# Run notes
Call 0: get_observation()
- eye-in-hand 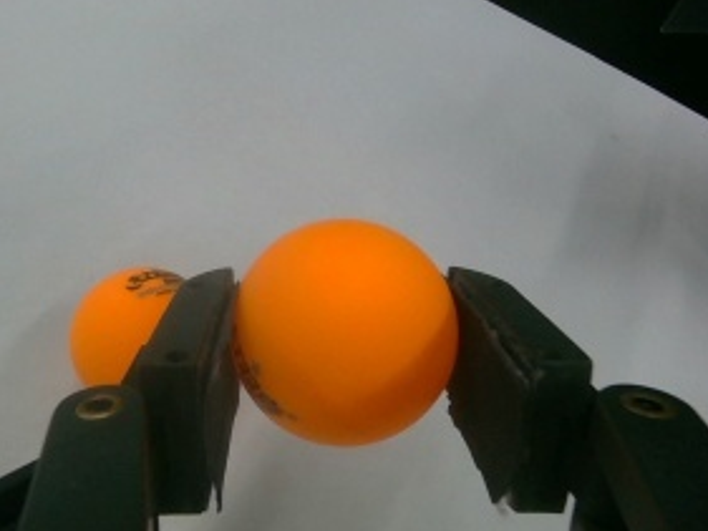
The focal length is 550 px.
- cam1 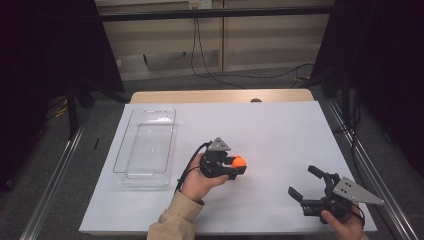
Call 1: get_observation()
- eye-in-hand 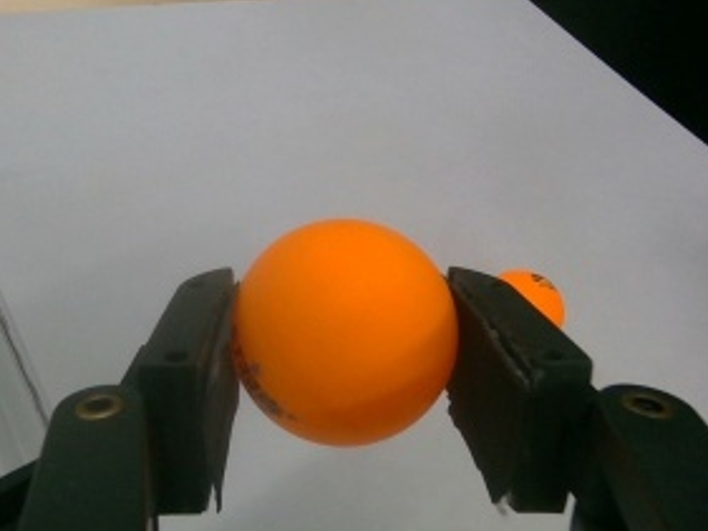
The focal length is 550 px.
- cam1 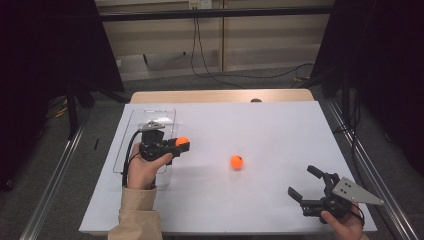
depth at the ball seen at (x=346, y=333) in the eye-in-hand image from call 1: 0.071 meters
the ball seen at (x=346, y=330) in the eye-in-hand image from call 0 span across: 0.032 meters
